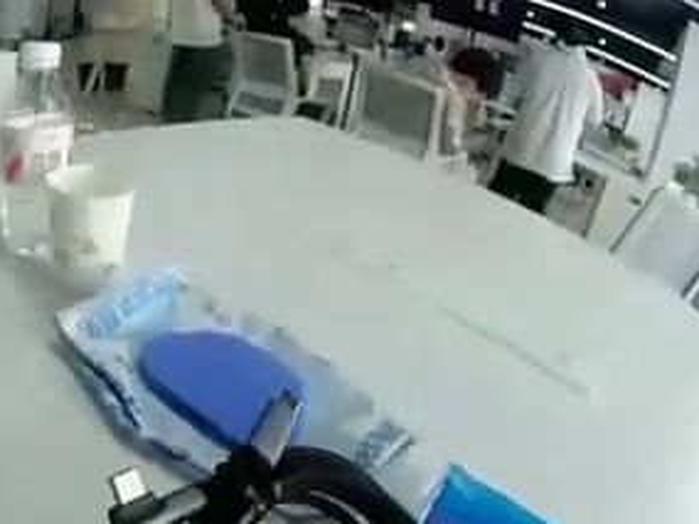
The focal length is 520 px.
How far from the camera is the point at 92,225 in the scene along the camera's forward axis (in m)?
0.315

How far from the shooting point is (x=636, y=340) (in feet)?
1.949

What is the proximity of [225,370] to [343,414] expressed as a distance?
0.244ft

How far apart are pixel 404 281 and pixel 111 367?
315 millimetres

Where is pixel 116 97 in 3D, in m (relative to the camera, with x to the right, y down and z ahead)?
(-2.089, -1.637, 4.423)

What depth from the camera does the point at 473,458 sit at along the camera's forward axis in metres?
0.311

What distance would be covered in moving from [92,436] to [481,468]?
0.766 feet

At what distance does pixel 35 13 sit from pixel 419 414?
592.5cm

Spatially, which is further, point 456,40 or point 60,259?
point 456,40

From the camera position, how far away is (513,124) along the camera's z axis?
2.602 m

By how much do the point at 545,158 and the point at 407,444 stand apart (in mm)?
2524

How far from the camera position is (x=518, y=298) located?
57.1cm

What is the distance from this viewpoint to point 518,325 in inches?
20.00

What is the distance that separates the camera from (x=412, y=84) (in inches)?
90.17

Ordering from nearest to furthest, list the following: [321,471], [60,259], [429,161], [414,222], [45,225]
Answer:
[321,471]
[60,259]
[45,225]
[414,222]
[429,161]

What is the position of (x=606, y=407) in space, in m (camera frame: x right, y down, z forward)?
(0.243, 0.118, 0.424)

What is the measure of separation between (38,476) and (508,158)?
272.0cm

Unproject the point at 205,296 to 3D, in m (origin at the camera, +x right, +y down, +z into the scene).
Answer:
(-0.101, 0.024, 0.356)

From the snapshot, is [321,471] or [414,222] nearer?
[321,471]

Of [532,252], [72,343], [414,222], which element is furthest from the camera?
[532,252]

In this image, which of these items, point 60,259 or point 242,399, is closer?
point 242,399

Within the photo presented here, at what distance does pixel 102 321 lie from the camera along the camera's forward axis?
0.967 ft

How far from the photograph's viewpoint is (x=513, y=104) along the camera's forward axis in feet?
8.630
